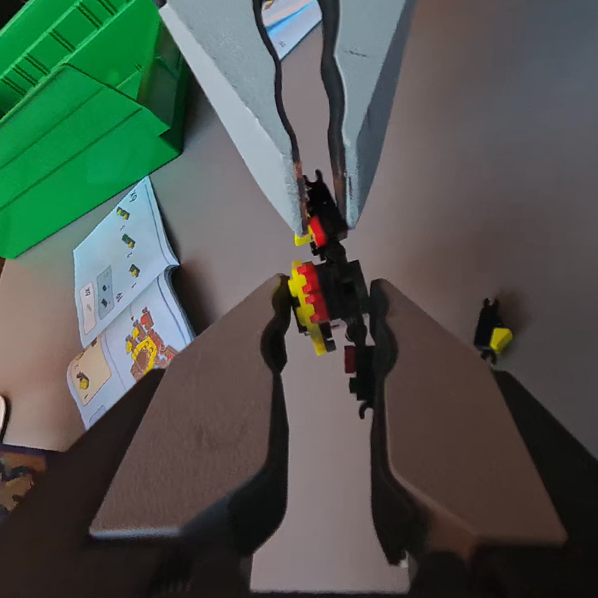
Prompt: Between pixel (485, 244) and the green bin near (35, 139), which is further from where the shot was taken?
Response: the green bin near (35, 139)

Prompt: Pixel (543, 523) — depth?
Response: 60 millimeters

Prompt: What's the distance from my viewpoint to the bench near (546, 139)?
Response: 199 millimeters

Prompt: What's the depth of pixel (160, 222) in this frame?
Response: 359 millimeters

